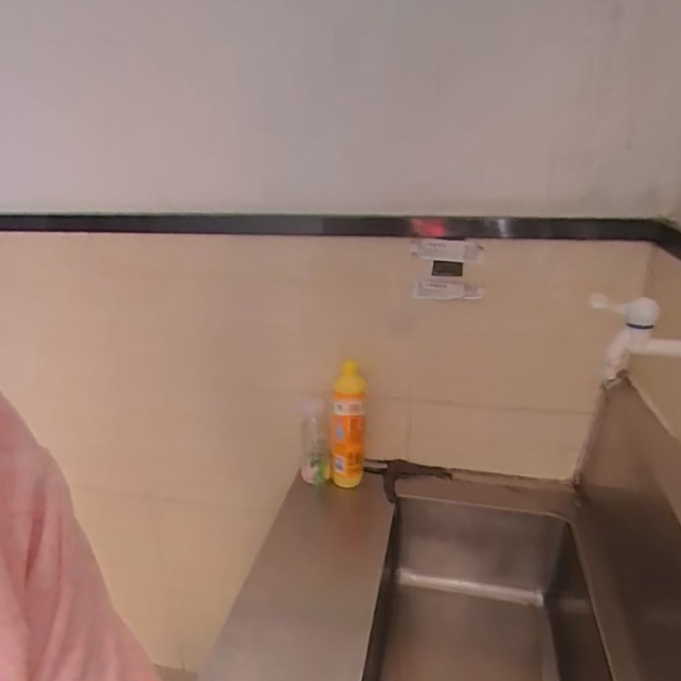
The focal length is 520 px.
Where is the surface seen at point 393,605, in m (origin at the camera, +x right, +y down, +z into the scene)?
(0.103, 0.512, 0.983)

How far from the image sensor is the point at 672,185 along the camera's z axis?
85.0 cm

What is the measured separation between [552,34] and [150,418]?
3.199 feet

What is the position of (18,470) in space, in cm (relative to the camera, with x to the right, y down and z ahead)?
(-13.6, 5.5, 21.9)

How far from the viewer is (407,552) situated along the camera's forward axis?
3.197 feet

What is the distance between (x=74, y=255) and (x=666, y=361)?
99.4cm

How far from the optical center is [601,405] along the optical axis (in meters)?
0.857

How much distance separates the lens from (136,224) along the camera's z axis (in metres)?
0.955

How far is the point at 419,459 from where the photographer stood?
100.9 cm

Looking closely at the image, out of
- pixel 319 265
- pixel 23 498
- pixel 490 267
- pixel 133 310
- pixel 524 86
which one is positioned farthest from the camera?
pixel 133 310

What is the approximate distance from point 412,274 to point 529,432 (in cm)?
34.8

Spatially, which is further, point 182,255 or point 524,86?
point 182,255

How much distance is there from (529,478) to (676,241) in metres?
0.468

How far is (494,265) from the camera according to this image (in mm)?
840

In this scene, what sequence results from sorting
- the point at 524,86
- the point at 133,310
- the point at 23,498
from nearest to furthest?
the point at 23,498 < the point at 524,86 < the point at 133,310

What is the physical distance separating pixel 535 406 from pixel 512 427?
0.056 meters

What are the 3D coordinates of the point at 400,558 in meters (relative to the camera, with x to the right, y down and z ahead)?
(0.116, 0.420, 0.984)

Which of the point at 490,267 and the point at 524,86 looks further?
the point at 490,267

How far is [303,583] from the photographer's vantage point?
0.777 meters

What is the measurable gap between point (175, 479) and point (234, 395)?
0.825 feet

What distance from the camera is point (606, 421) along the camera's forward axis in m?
0.859

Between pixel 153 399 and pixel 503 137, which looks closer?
pixel 503 137

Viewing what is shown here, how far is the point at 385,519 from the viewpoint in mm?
880
